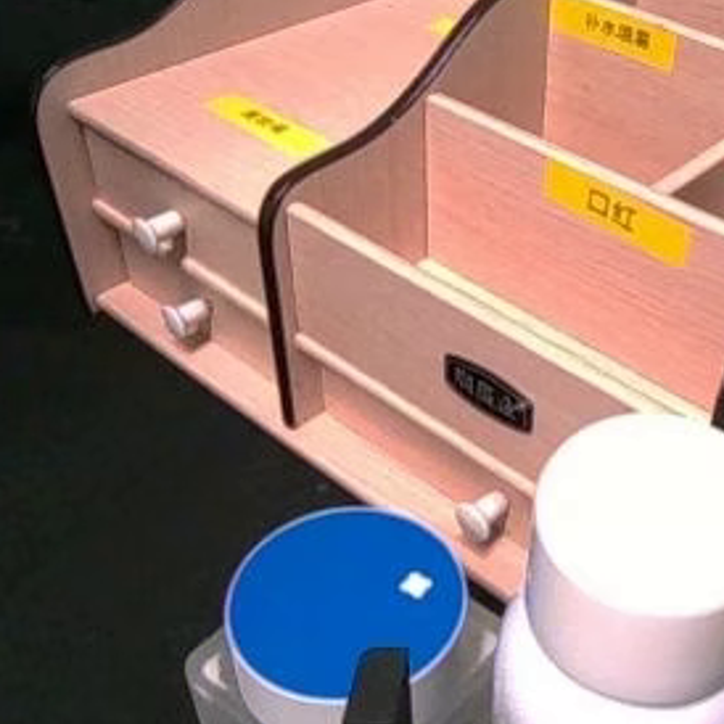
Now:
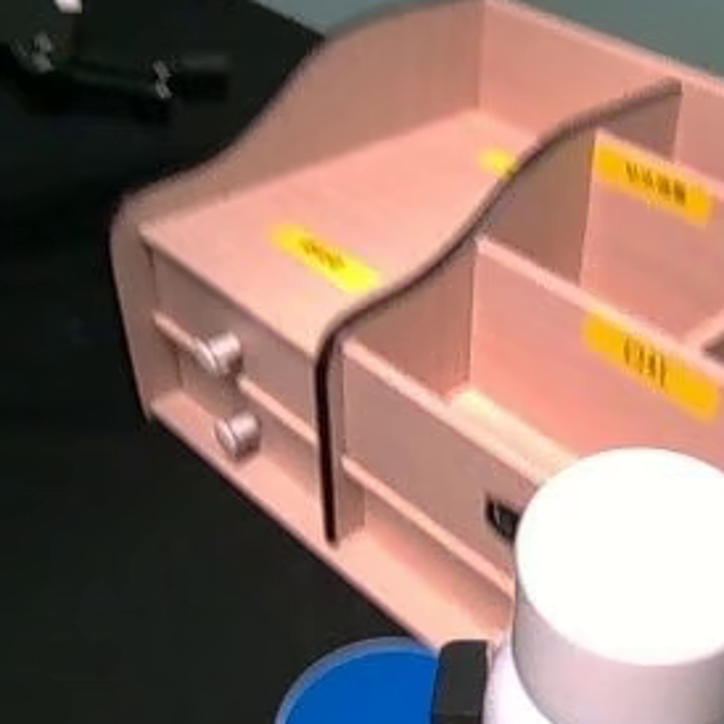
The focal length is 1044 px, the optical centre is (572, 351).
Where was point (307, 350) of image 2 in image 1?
[251, 215]
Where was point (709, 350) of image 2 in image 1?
[679, 193]
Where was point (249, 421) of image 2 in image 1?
[198, 304]
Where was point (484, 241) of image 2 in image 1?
[437, 95]
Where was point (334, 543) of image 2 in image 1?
[294, 425]
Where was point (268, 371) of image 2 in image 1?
[213, 247]
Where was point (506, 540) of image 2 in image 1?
[468, 401]
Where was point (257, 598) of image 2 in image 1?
[215, 483]
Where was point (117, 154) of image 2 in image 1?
[55, 52]
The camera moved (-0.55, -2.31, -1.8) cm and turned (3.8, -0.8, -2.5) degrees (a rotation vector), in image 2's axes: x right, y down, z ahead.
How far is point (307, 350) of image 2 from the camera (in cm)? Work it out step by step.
Match in image 1: (251, 215)
Lens distortion: small
Without the rotation = (251, 215) rotated by (-3.8, 0.8, 2.5) degrees = (274, 272)
Disparity in y = 272 - 350 = -78 px
Pixels from centre = 272 - 351 = -79 px
Depth = (focal length × move down - pixels from centre × move ahead) / disparity = (1044 × (-2.31) - (-79) × (-1.8)) / (-78) = (-2411.64 - 142.2) / (-78) = -2553.84 / (-78) = 32.7 cm
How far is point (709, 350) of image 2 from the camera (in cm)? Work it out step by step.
Match in image 1: (679, 193)
Lens distortion: small
Without the rotation = (679, 193) rotated by (-3.8, 0.8, 2.5) degrees = (698, 268)
Disparity in y = 268 - 350 = -82 px
Pixels from centre = 268 - 351 = -83 px
Depth = (focal length × move down - pixels from centre × move ahead) / disparity = (1044 × (-2.31) - (-83) × (-1.8)) / (-82) = (-2411.64 - 149.4) / (-82) = -2561.04 / (-82) = 31.2 cm
